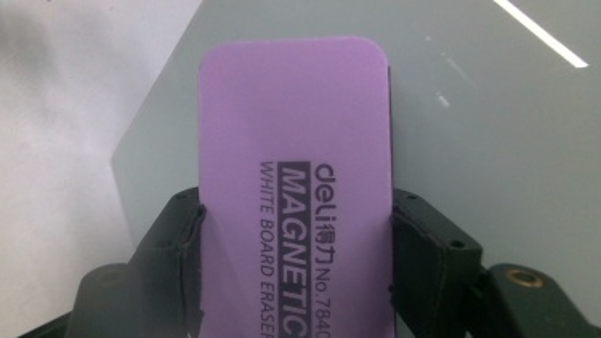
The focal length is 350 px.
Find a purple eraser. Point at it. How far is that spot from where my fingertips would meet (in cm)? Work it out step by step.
Where the fingertips would meet: at (288, 212), depth ≈ 11.2 cm
Purple eraser: at (297, 324), depth ≈ 8.7 cm
Forward = object depth - fingertip depth = 8.7 - 11.2 = -2.5 cm
Right of the fingertips ≈ 0.0 cm
Down from the fingertips ≈ 2.7 cm
Distance = √(forward² + right² + down²) = √((-2.5)² + 0.0² + 2.7²) = 3.7 cm
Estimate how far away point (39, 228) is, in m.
0.211
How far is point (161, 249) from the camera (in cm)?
7.1
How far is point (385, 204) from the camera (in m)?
0.085
